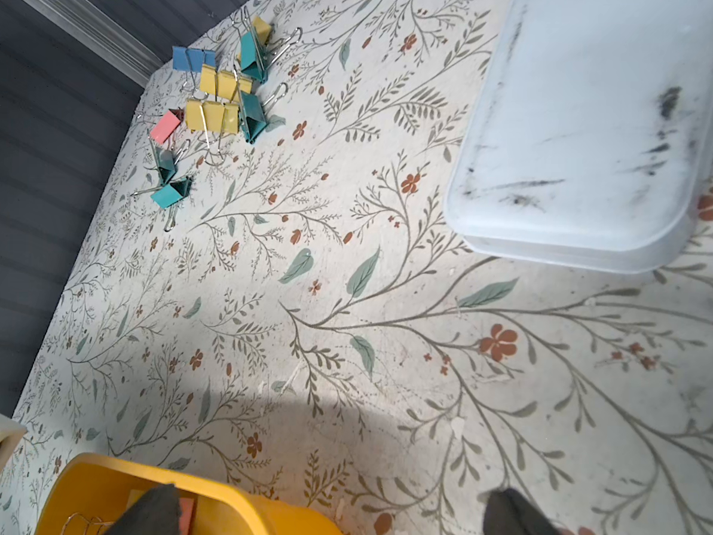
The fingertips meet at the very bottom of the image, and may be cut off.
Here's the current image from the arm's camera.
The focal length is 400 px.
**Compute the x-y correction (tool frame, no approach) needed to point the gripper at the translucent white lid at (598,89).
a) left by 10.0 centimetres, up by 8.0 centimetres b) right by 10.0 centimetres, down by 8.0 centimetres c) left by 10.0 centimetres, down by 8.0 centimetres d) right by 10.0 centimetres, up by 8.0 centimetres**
d) right by 10.0 centimetres, up by 8.0 centimetres

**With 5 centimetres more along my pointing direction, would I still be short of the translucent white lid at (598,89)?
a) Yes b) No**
a) Yes

